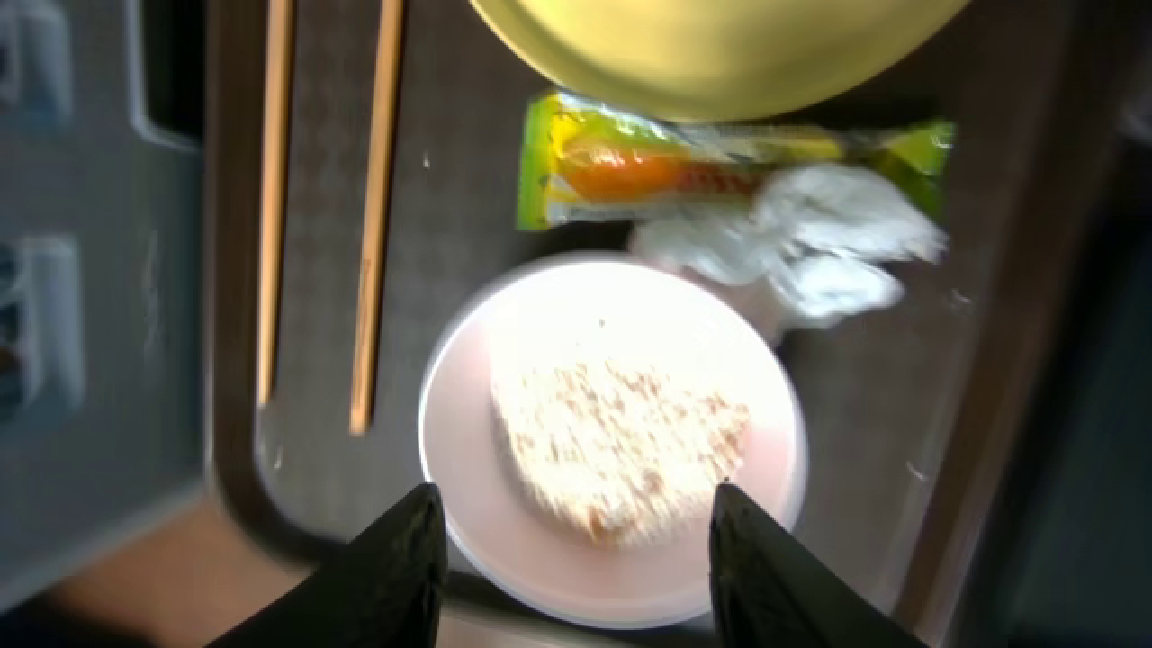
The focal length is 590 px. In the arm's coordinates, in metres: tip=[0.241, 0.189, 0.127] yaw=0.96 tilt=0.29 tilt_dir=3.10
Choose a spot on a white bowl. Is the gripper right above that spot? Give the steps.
White bowl: pixel (602, 587)
Going straight down, the gripper lands at: (625, 360)
Offset right in the image ≈ -0.004 m
Offset up in the image ≈ -0.077 m
Image right, in the arm's axes = (cos(yaw), sin(yaw)) = (cos(0.96), sin(0.96)) = (0.574, 0.819)
Image up, in the arm's axes = (-sin(yaw), cos(yaw)) = (-0.819, 0.574)
Move = offset right · image right + offset up · image up = -0.004 · (0.574, 0.819) + (-0.077) · (-0.819, 0.574) = (0.061, -0.047) m
New position = tip + move = (0.241, 0.189) + (0.061, -0.047) = (0.302, 0.142) m
Distance to move = √(0.061² + (-0.047)²) = 0.077 m
Lined up (within 0.02 m)? 0.077 ≥ 0.02, so no
